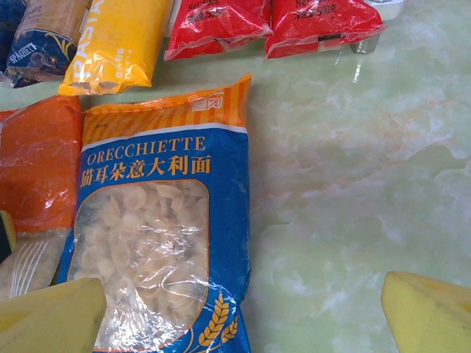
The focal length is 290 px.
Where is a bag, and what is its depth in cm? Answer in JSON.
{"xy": [159, 233], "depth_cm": 22.4}
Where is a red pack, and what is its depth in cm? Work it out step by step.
Position in the image: (210, 26)
Edge pixels: (172, 30), (268, 21)
Size in the image = sqrt((268 - 172)^2 + (30 - 21)^2) = 96 px
Actual size ≈ 7.5 cm
Depth = focal length * actual size / size in the image = 290 * 7.5 / 96 = 22.7 cm
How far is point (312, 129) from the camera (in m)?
0.279
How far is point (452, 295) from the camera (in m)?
0.072
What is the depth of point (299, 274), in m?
0.237
